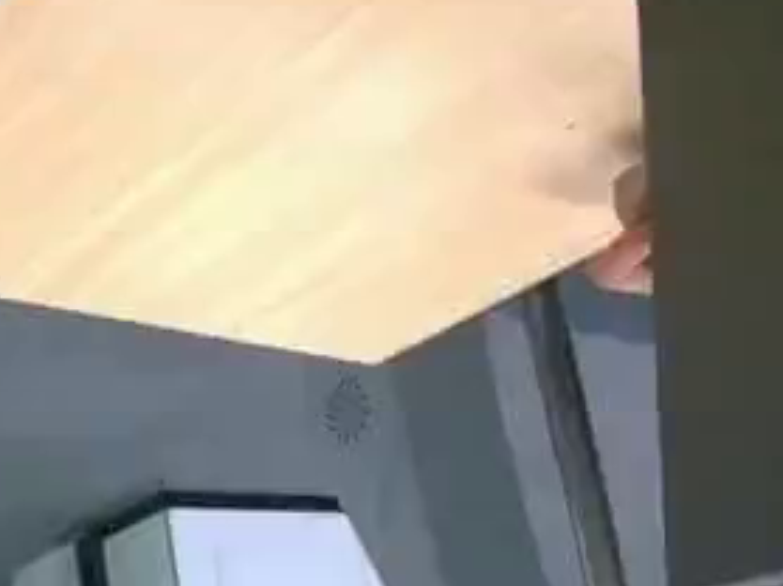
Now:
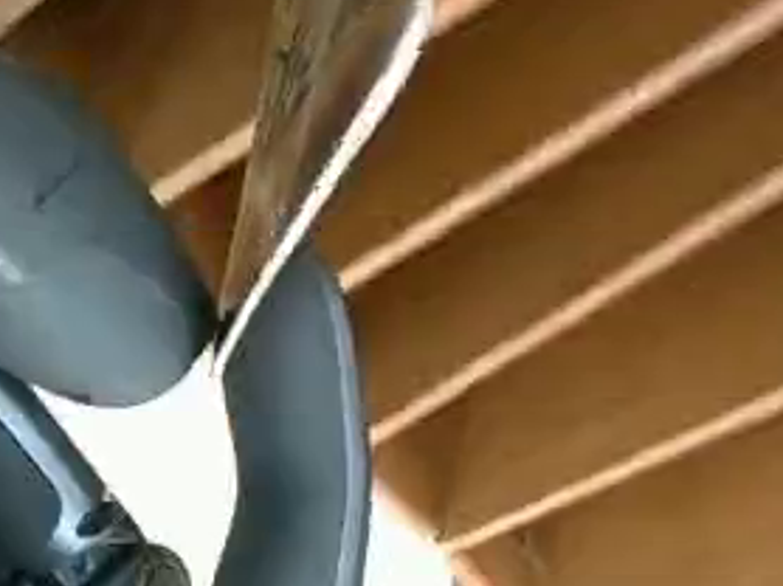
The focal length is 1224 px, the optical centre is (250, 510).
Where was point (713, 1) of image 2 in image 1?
out of view
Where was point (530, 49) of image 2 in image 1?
out of view
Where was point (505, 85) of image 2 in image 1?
out of view
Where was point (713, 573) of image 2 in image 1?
out of view
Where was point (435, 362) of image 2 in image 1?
out of view
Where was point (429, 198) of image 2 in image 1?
out of view
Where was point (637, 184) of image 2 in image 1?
out of view
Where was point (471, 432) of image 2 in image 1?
out of view
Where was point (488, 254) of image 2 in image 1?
out of view
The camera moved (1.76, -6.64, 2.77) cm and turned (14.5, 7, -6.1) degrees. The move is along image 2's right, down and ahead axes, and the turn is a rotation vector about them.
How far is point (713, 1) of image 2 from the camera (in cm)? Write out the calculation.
Match in image 1: out of view, so can't triangulate
Depth ≈ 14.0 cm
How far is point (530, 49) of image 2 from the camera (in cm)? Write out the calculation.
Match in image 1: out of view, so can't triangulate
Depth ≈ 15.9 cm
